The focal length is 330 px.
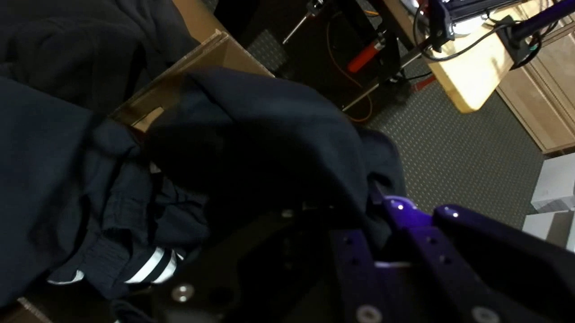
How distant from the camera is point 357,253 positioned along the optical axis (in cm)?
9.3

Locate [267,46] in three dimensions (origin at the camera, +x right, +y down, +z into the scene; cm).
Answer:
(-9.2, -46.6, 132.5)

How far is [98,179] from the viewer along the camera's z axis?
263mm

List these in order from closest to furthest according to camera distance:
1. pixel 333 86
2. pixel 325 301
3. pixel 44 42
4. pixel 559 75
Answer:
1. pixel 325 301
2. pixel 44 42
3. pixel 333 86
4. pixel 559 75

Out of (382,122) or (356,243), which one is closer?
(356,243)

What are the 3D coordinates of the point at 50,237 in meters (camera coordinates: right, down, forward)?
(-0.180, 0.057, 0.247)

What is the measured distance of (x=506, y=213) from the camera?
66.84 inches

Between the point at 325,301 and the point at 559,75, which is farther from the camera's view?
the point at 559,75

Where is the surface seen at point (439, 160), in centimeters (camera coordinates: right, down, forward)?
(71.7, -0.6, 157.9)

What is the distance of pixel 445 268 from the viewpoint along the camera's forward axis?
0.085 metres

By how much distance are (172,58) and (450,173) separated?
145.7cm

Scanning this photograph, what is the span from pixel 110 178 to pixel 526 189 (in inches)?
84.19

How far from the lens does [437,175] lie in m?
1.543

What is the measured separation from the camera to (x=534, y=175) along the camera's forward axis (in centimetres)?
189.6

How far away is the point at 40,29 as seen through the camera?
0.375 meters

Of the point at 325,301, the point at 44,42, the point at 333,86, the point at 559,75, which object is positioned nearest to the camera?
the point at 325,301

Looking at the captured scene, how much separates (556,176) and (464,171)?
658mm

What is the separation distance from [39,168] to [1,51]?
0.222m

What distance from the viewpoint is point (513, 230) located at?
11.1 cm

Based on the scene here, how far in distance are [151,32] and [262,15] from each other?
972 mm

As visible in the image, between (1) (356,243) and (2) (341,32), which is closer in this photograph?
(1) (356,243)

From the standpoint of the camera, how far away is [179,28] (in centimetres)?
52.9

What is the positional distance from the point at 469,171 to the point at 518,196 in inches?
15.07
